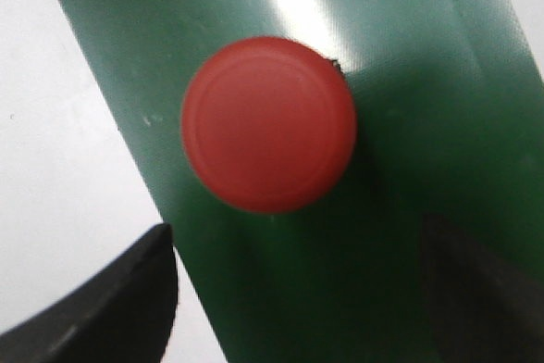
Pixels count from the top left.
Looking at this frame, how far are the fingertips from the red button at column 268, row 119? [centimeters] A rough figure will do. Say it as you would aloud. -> four centimetres
